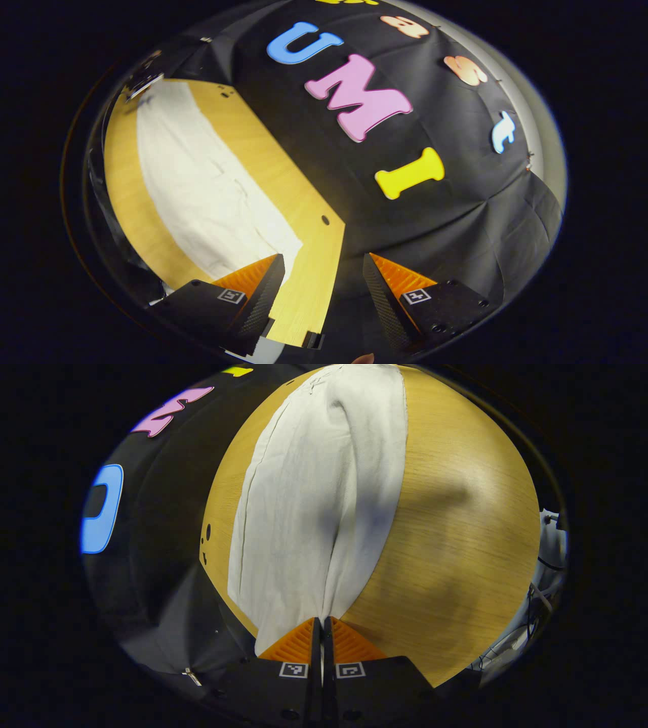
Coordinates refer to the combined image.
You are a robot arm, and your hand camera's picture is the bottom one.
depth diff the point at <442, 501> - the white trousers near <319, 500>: -59 millimeters
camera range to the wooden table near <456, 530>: 76 millimeters
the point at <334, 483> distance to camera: 128 millimeters
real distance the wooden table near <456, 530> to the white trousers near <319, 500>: 112 millimeters
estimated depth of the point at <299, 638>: 100 millimeters
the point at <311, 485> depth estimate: 143 millimeters
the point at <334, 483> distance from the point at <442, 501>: 88 millimeters
